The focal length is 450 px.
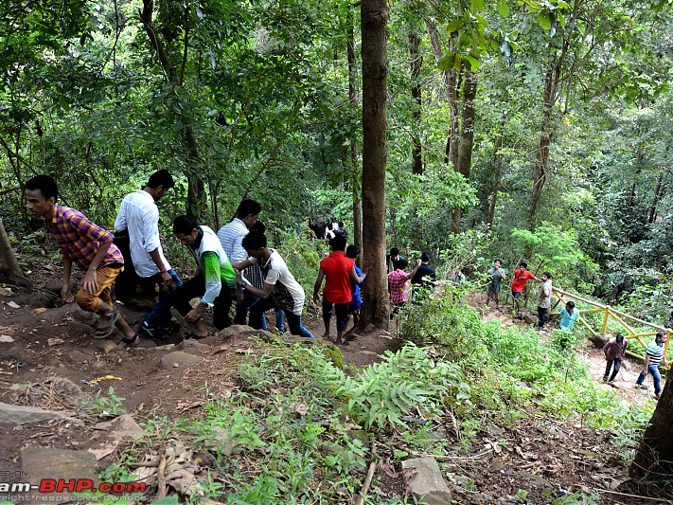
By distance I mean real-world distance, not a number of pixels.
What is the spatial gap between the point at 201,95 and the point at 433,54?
10183 mm

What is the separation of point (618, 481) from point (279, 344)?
3.28 m

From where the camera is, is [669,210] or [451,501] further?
[669,210]

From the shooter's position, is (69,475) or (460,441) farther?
(460,441)

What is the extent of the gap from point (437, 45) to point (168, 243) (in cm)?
981

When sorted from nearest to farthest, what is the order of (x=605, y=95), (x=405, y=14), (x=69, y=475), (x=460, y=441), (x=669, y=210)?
(x=69, y=475)
(x=460, y=441)
(x=405, y=14)
(x=605, y=95)
(x=669, y=210)

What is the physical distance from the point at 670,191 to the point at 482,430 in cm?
1700

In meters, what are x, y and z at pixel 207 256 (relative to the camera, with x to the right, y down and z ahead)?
(-1.29, 0.04, 4.55)

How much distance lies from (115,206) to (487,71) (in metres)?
10.2

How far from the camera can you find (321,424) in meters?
3.42

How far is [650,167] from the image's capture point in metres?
16.9

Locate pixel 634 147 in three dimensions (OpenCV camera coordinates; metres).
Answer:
(11.90, -4.19, 17.67)

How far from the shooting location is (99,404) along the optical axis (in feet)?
10.3

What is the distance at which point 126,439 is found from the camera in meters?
2.78

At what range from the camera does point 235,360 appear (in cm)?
402

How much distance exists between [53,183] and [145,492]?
2.80 meters

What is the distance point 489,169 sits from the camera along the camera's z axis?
58.0ft

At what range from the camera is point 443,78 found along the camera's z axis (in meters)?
12.7

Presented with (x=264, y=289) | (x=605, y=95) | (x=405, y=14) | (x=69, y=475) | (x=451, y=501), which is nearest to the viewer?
(x=69, y=475)

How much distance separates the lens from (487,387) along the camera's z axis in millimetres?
5053

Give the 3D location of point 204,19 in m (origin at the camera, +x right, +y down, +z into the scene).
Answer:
(-1.65, -2.93, 5.70)

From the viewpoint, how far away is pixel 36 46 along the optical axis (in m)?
5.85

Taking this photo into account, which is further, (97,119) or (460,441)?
(97,119)
